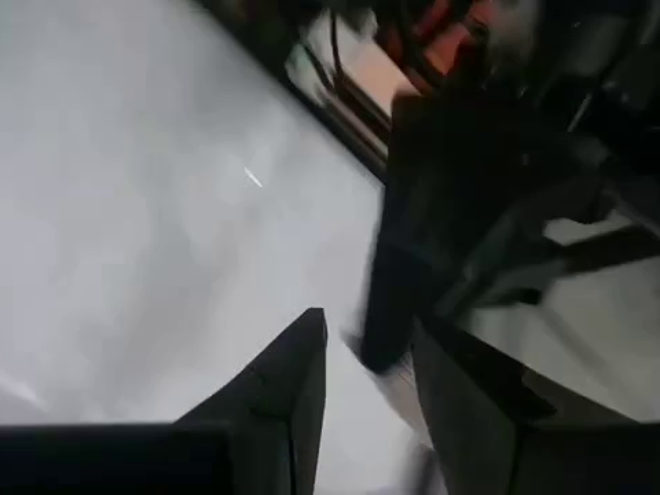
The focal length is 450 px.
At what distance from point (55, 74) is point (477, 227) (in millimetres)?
352

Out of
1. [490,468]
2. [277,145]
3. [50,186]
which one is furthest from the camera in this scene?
[277,145]

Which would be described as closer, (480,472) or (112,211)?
(480,472)

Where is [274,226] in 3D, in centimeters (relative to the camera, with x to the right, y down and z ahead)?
(-5.1, -2.0, 41.3)

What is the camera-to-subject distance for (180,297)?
1.123ft

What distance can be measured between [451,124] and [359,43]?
45.2cm

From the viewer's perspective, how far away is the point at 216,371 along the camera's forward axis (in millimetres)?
341

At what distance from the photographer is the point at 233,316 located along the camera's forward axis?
36.3 centimetres

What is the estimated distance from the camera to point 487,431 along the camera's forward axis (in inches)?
2.51

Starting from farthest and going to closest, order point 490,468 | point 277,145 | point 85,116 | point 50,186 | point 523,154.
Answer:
point 277,145, point 85,116, point 50,186, point 523,154, point 490,468

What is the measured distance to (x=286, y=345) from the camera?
0.269 ft

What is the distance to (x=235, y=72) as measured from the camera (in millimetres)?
441

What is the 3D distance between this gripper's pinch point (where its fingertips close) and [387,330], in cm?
1.9

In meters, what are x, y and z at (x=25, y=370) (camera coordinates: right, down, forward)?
(-0.189, 0.076, 0.272)

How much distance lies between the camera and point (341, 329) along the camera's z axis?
1.383ft

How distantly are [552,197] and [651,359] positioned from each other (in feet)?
9.628

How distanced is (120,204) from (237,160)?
4.52 inches

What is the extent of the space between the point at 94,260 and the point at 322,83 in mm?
299

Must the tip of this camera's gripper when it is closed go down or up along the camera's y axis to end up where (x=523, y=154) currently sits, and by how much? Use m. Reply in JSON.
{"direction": "up", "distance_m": 0.044}

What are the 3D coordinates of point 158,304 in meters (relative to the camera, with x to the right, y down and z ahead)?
(-0.128, 0.043, 0.331)

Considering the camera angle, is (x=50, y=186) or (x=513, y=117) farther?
(x=50, y=186)

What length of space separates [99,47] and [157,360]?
0.259 m

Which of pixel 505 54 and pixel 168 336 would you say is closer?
pixel 505 54

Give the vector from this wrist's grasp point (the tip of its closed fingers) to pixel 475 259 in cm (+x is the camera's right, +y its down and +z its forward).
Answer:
(3.0, -1.6, 1.2)

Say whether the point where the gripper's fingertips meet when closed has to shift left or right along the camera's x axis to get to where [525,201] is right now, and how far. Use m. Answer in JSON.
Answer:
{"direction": "right", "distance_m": 0.042}

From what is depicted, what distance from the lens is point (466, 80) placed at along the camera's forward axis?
128 mm

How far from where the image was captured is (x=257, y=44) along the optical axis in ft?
1.485
